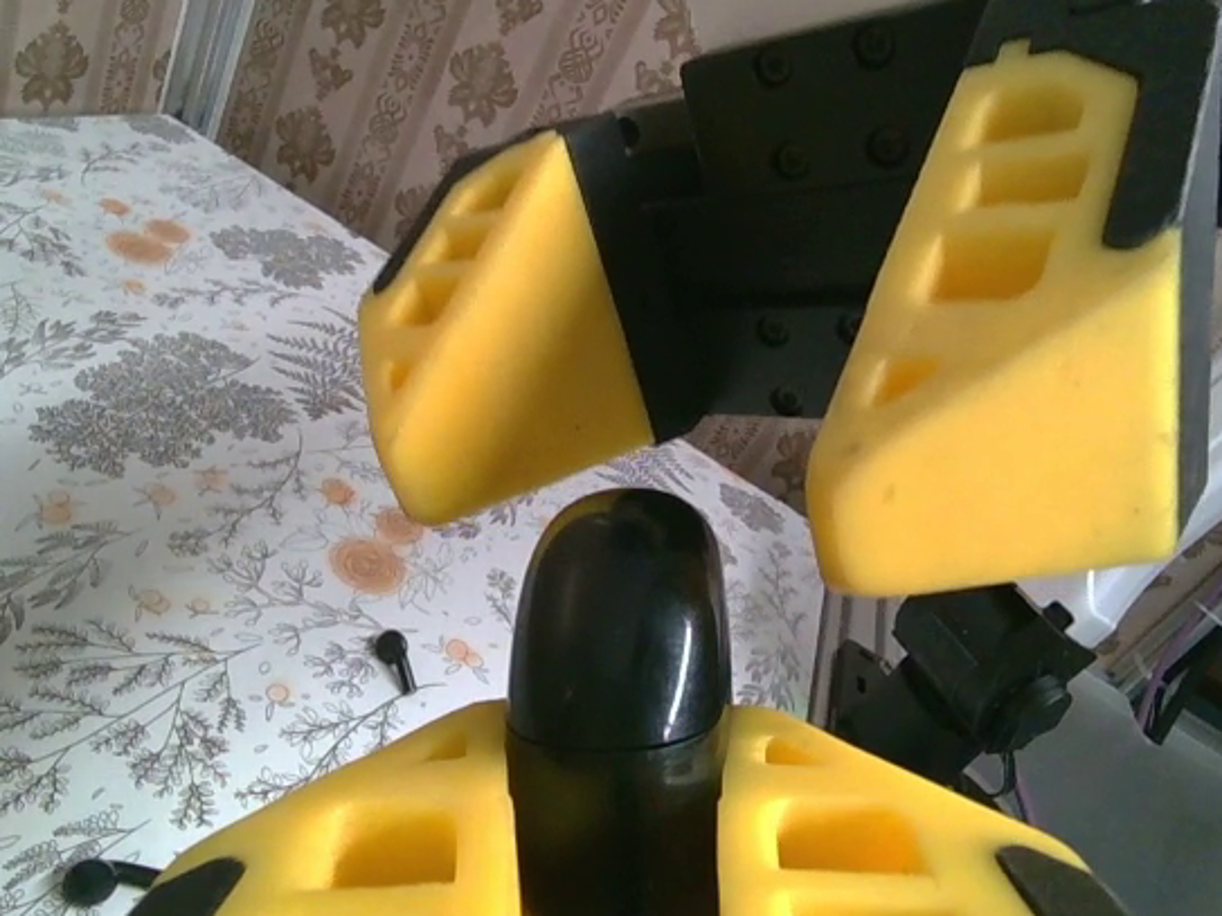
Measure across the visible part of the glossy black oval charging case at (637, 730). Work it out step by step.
Actual size ≈ 1.9 cm
Opposite edges: (510, 724), (725, 735)
Size in pixels = √((725 - 510)² + (735 - 724)²) = 215 px
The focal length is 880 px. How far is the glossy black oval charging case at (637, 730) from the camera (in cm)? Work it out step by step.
Depth = focal length × actual size / size in pixels = 880 × 1.9 / 215 = 7.8 cm
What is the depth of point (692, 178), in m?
0.167
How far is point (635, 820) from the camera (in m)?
0.073
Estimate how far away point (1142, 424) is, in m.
0.079
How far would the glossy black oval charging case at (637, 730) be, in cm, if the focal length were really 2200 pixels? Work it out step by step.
Depth = focal length × actual size / size in pixels = 2200 × 1.9 / 215 = 19.4 cm
